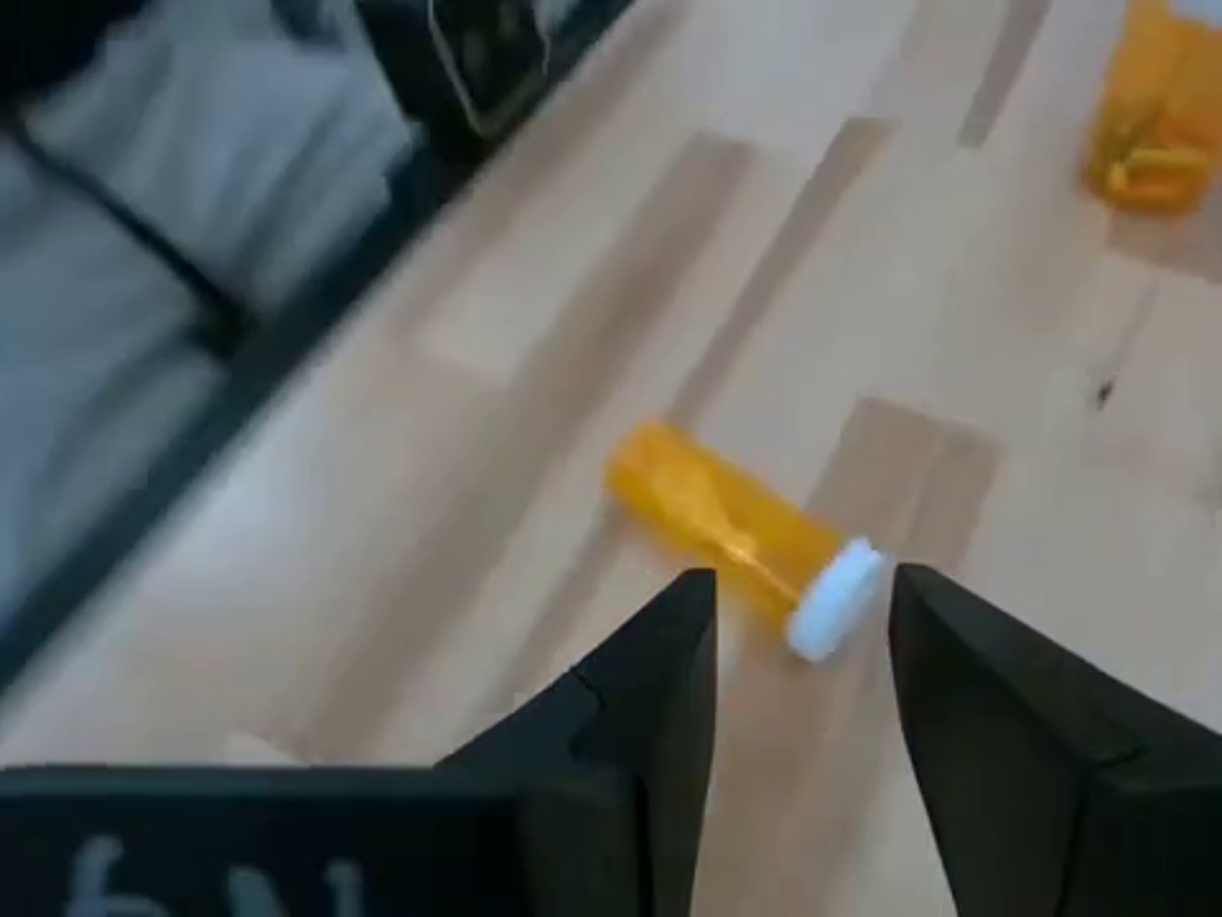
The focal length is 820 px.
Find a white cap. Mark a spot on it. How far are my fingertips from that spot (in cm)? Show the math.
Where the fingertips would meet: pixel (808, 601), depth ≈ 10.9 cm
White cap: pixel (838, 594), depth ≈ 16.3 cm
Forward = object depth - fingertip depth = 16.3 - 10.9 = 5.4 cm
Right of the fingertips ≈ 1.1 cm
Down from the fingertips ≈ 0.8 cm
Straight-line distance = sqrt(forward^2 + right^2 + down^2) = sqrt(5.4^2 + 1.1^2 + 0.8^2) = 5.6 cm
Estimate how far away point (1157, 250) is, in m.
0.234
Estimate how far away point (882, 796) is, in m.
0.166
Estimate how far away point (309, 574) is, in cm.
19.6
